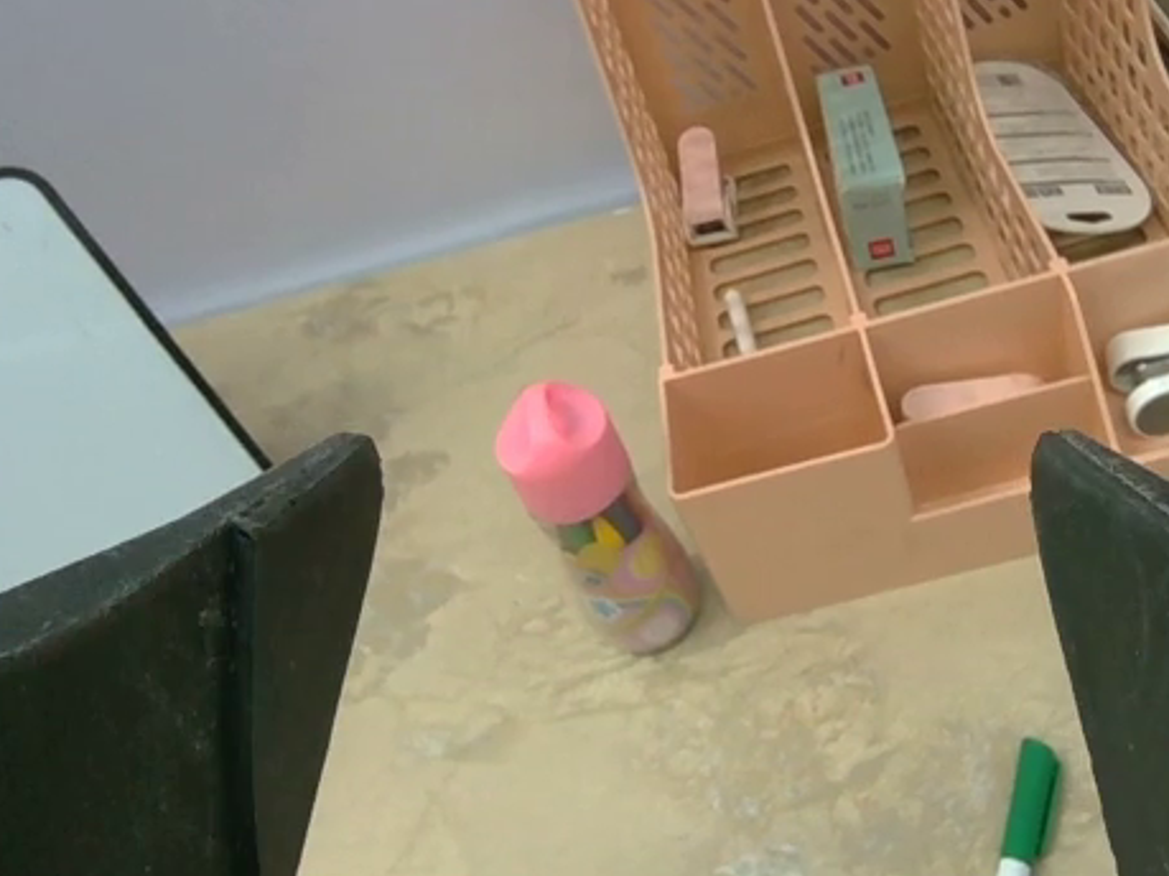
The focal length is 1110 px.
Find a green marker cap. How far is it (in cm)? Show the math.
Pixel: (1035, 757)
Edges: (1021, 858), (1044, 741)
Size in the image = √((1044 − 1021)² + (858 − 741)²) = 119 px
Physical size ≈ 3.9 cm
Distance = focal length × physical size ÷ size in the image = 1110 × 3.9 ÷ 119 = 36.4 cm
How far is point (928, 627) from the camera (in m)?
0.432
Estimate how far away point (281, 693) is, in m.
0.114
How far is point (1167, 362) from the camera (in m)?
0.423
